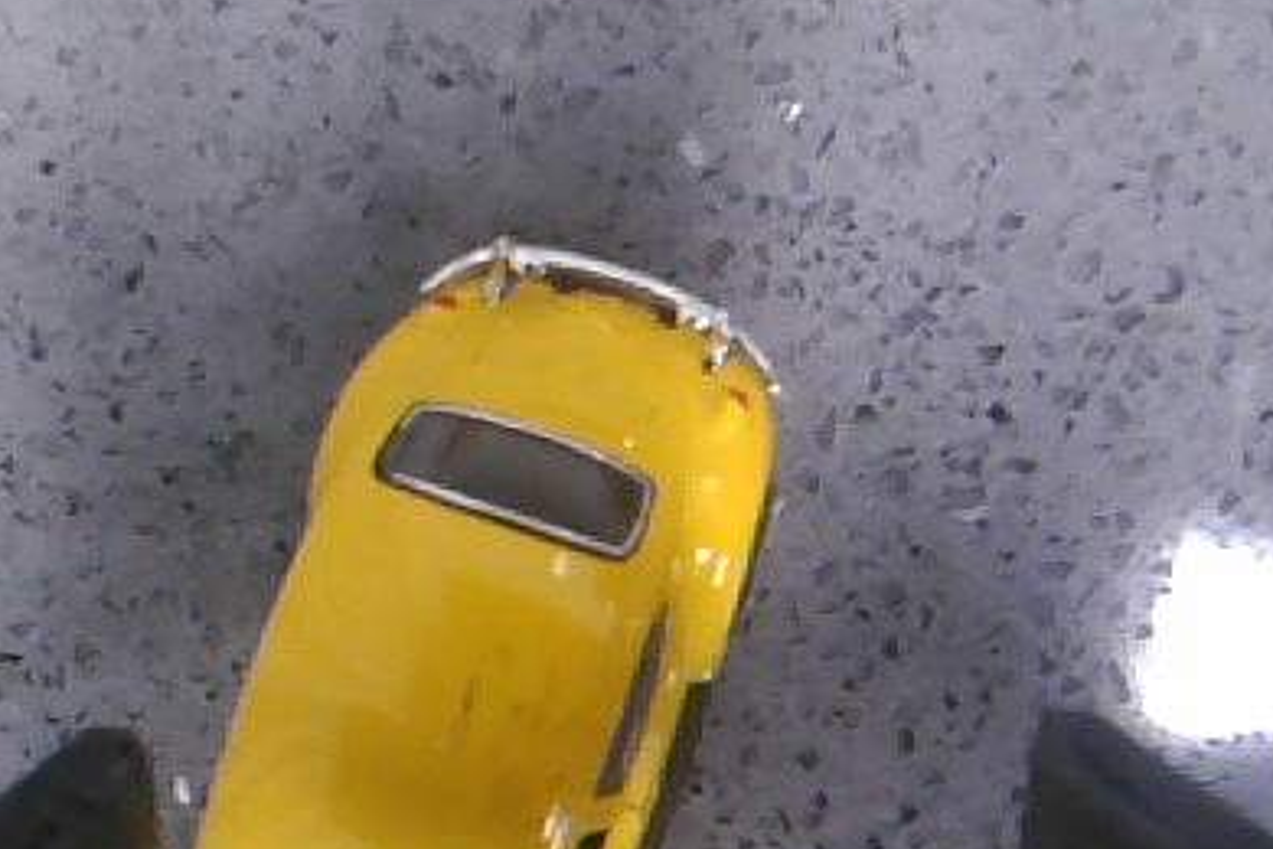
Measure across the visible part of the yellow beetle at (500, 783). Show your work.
Physical span ≈ 4.1 cm
Edge pixels: (239, 702), (650, 831)
Apparent span = sqrt((650 - 239)^2 + (831 - 702)^2) = 431 px
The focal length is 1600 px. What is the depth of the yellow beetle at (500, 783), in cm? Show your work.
Depth = focal length * physical span / apparent span = 1600 * 4.1 / 431 = 15.2 cm
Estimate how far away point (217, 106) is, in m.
0.188
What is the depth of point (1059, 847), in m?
0.102
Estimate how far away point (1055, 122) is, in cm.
17.1
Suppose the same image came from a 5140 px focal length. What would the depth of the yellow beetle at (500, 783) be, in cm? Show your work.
Depth = focal length * physical span / apparent span = 5140 * 4.1 / 431 = 48.9 cm
